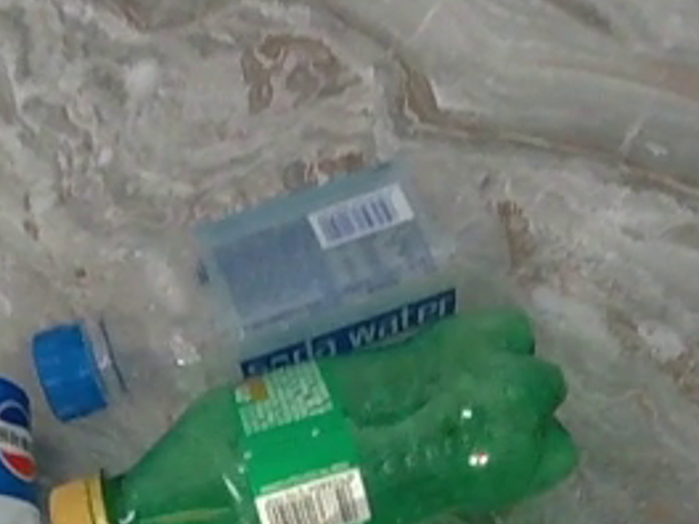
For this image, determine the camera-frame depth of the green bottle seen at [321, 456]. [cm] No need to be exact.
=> The depth is 30 cm.
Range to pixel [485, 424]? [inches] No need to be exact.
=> Approximately 12 in.
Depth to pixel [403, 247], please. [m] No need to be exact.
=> The camera is 0.34 m from pixel [403, 247].
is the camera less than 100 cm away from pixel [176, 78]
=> yep
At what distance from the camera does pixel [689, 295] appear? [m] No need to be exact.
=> Its depth is about 0.39 m.
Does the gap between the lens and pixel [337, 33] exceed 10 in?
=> yep
